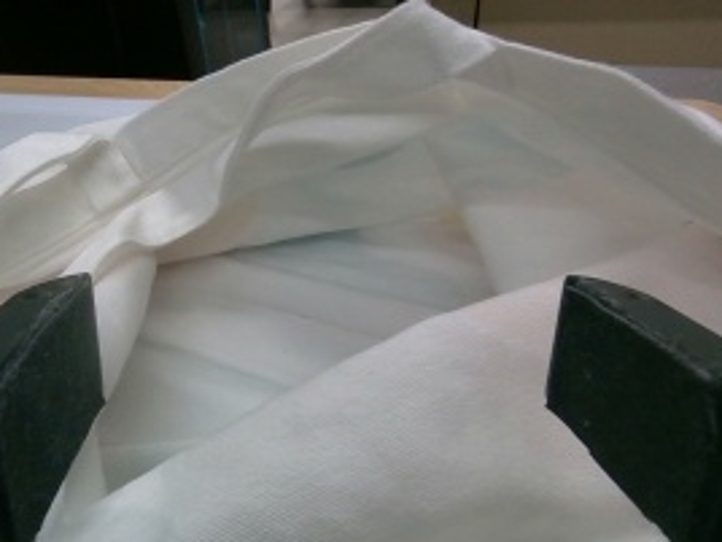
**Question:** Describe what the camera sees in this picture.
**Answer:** An open white fabric bag or piece of cloth fills most of the view, with its folds and raised edge showing. Two dark gripper fingers come in from the left and right sides. Behind the fabric there is a light surface with a wood-coloured edge and a dark area beyond it.

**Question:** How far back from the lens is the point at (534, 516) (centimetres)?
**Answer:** 13.9

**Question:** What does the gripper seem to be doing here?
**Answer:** It seems to be reaching toward or handling an open piece of white fabric, perhaps a bag.

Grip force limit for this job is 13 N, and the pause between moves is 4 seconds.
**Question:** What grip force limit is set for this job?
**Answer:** The grip force limit is 13 N.

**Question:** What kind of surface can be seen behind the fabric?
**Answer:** A pale surface with a wood-coloured edge

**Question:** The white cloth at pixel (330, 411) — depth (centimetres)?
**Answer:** 13.9

